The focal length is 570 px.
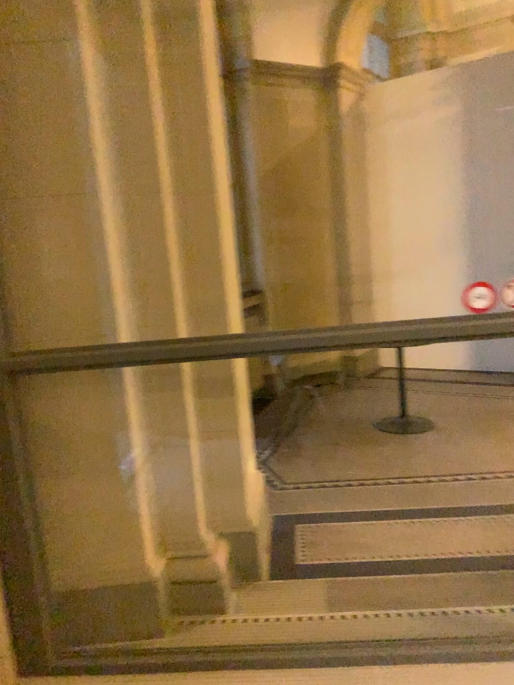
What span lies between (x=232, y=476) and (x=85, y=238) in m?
1.27

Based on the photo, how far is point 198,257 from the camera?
2389mm

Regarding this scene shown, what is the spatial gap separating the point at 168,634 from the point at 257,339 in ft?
3.91

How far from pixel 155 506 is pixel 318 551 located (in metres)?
0.87

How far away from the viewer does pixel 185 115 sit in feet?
7.62

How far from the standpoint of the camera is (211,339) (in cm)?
184

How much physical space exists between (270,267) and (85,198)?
0.73 meters

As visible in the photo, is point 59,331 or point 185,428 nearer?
point 59,331

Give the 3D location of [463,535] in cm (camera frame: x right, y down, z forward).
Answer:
(98, 95, 269)

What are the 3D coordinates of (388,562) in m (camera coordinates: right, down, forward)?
(0.59, 1.02, 2.55)

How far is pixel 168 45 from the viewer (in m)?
2.29

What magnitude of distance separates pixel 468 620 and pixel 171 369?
1468mm

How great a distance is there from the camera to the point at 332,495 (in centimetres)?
326

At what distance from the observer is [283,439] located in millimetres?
4191

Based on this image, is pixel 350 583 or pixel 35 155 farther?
pixel 350 583

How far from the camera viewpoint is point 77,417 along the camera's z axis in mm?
2115

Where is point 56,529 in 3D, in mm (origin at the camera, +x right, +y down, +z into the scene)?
(-762, 744, 2168)

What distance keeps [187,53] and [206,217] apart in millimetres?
654

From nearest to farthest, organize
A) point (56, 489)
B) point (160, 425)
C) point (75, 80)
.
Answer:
point (75, 80) < point (56, 489) < point (160, 425)

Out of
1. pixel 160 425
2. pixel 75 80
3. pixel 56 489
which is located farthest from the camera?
pixel 160 425

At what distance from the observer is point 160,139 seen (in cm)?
223

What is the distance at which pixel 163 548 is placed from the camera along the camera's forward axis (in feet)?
7.73

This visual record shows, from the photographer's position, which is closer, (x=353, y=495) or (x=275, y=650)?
(x=275, y=650)
